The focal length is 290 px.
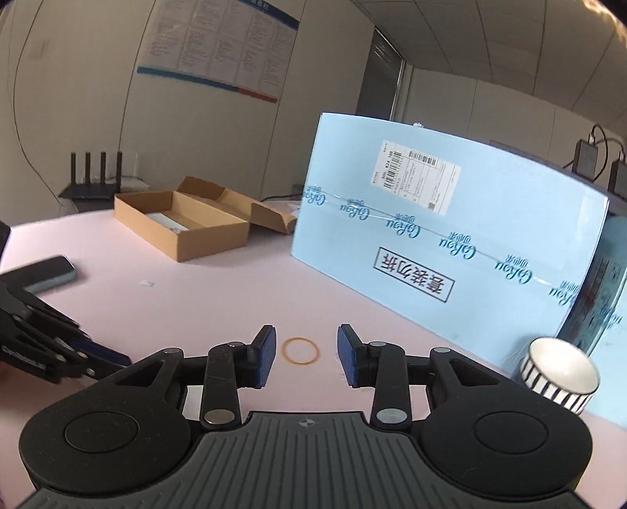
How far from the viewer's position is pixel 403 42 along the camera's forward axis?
2.737 meters

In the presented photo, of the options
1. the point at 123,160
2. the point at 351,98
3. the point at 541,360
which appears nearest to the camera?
the point at 541,360

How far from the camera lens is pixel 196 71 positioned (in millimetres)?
1431

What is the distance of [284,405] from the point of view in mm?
232

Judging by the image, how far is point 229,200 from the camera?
77.7 centimetres

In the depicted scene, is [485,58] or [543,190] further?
[485,58]

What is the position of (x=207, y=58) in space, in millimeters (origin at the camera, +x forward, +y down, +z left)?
(1439, -1275, 606)

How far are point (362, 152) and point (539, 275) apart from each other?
1.048 ft

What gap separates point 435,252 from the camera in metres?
0.384

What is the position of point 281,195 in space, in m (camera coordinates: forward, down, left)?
(2.546, -0.583, 0.199)

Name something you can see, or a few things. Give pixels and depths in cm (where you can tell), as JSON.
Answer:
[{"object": "orange rubber band", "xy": [301, 351]}, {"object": "striped cup", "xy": [559, 376]}, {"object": "open cardboard box", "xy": [184, 223]}, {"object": "big light-blue carton", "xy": [451, 243], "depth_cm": 36.6}]

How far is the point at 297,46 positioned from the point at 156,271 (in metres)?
2.335

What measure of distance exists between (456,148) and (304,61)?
90.48 inches

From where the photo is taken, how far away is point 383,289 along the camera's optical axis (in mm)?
447

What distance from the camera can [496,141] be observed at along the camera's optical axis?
3085 millimetres

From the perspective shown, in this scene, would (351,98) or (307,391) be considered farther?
(351,98)

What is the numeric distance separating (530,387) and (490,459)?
0.292 meters

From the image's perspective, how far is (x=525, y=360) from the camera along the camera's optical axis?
0.250 metres
